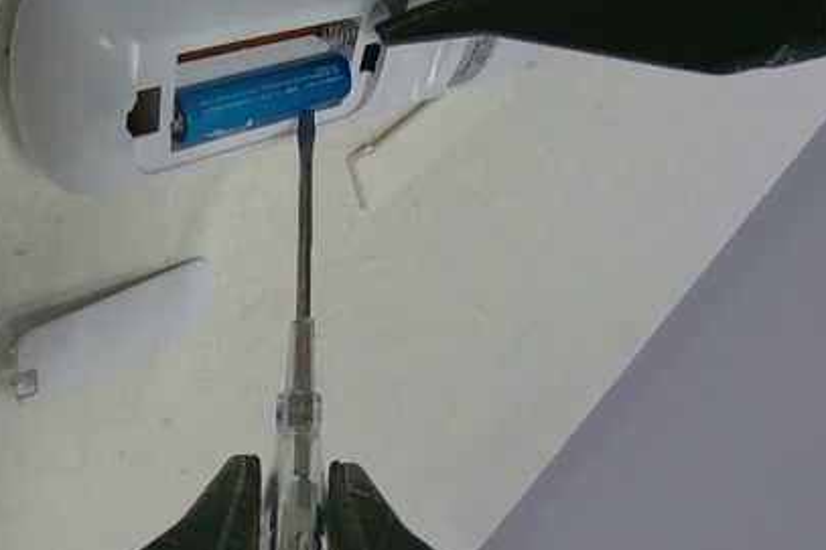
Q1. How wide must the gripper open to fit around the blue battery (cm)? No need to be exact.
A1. 1 cm

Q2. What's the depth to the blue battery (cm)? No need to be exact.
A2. 16 cm

